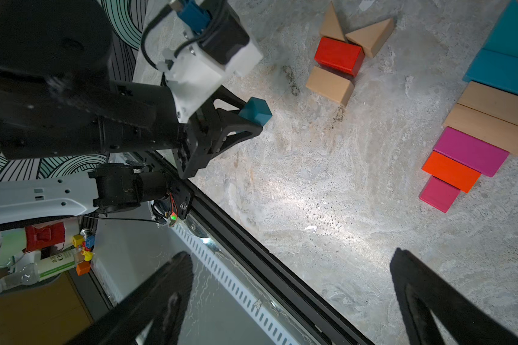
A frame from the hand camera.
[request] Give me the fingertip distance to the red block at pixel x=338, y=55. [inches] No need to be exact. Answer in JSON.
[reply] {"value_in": 11}
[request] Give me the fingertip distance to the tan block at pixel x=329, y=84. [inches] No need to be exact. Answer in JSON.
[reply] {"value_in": 10}
